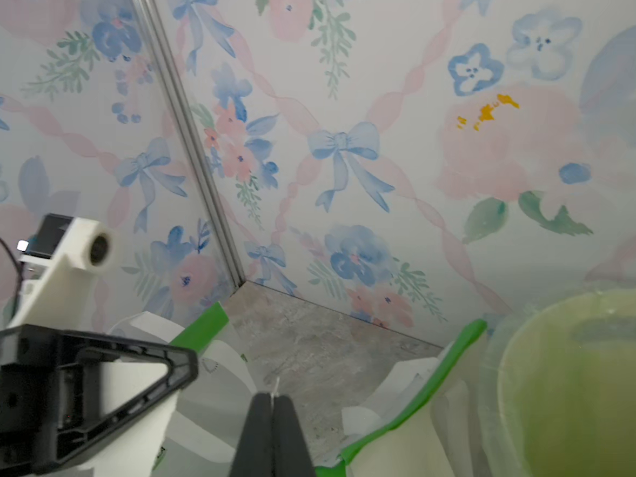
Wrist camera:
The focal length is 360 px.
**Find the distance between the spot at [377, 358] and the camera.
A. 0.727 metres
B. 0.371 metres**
A

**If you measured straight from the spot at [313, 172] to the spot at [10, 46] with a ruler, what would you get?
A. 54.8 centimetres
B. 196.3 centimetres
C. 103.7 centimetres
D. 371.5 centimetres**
A

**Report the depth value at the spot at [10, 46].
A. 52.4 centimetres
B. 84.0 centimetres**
A

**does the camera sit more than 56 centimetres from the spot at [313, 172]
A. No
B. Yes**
B

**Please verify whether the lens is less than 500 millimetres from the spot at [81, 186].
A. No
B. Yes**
A

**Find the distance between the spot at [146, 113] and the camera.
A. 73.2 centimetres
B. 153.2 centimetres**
A

